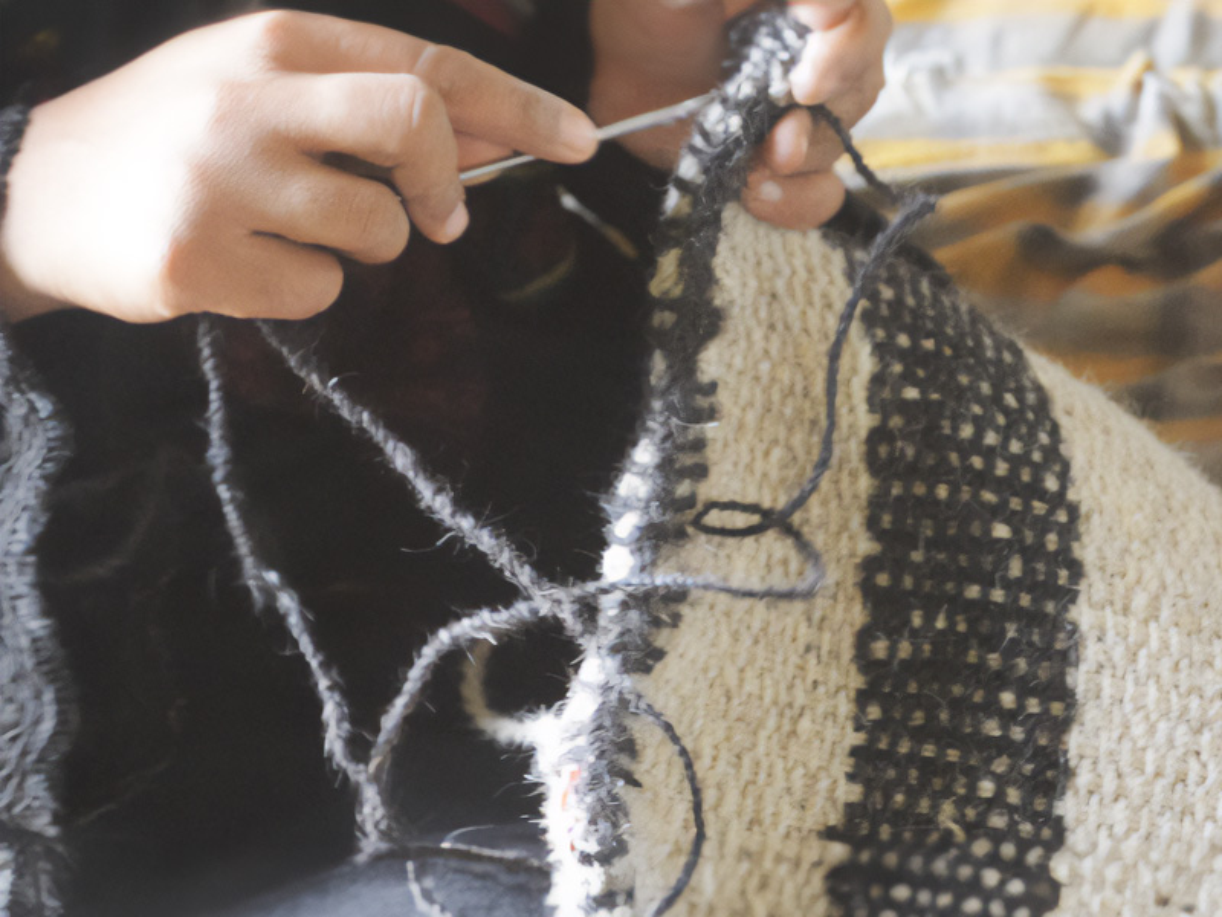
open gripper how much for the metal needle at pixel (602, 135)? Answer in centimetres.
0.3 cm
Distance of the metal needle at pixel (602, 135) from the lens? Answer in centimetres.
30.9 cm
